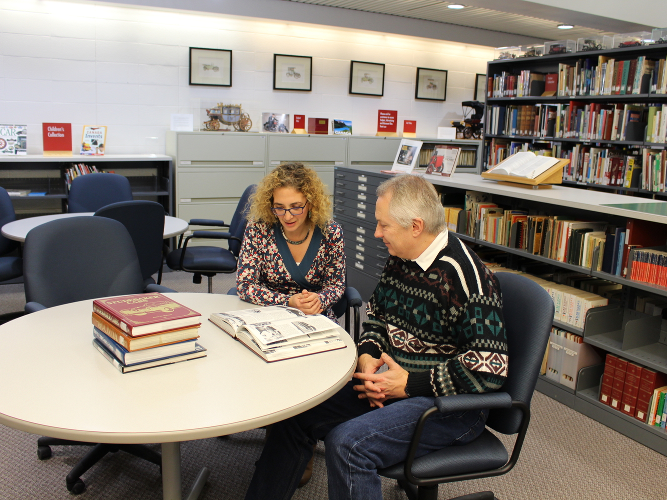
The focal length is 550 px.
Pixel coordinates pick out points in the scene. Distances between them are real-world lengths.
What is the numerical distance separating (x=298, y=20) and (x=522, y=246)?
4.01m

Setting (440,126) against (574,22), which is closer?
(574,22)

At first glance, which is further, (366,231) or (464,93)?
(464,93)

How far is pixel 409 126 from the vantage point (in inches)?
263

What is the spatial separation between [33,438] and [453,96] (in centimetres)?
639

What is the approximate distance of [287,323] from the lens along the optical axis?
1.74 meters

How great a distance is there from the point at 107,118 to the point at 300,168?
13.4 ft

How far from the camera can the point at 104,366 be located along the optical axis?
150 cm

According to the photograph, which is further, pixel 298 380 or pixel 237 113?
pixel 237 113

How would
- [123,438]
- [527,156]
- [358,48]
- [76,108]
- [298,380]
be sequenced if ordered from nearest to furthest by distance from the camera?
[123,438] < [298,380] < [527,156] < [76,108] < [358,48]

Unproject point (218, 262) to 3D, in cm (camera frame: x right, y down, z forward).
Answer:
(-78, 9, 374)

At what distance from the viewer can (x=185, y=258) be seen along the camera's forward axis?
380 cm

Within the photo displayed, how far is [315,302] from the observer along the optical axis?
2.10 meters

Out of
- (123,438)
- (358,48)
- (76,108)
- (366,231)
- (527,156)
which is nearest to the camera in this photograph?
(123,438)

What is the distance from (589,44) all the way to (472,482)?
4.43 metres

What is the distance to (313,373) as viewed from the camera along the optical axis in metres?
1.51

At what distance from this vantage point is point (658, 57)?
15.2ft

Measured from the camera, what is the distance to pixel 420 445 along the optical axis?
1.56 m

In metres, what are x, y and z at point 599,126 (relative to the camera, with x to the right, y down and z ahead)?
(2.44, -1.13, 4.97)

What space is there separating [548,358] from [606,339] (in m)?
0.36

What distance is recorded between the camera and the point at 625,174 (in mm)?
4791

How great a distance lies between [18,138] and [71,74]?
811mm

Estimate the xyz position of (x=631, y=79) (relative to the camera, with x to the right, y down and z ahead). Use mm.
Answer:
(2567, -1471, 4643)
